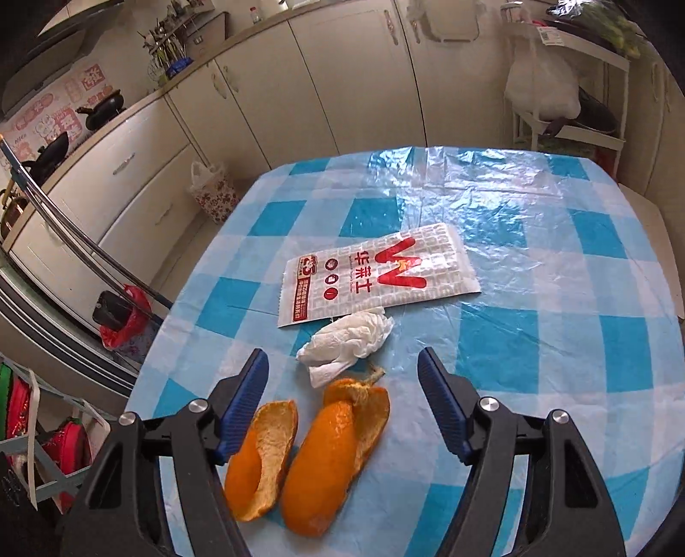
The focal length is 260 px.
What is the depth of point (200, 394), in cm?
16.9
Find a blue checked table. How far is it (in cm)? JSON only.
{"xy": [556, 300], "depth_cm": 13.3}
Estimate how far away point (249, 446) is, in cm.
12.0
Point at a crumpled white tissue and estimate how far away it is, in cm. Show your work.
Location: (346, 342)
Endpoints: (307, 367), (385, 315)
Apparent span = sqrt((385 - 307)**2 + (367 - 315)**2) = 94 px
True span ~ 5.8 cm
Distance from the camera = focal length * true span / apparent span = 260 * 5.8 / 94 = 16.0 cm
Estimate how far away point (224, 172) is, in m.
1.030
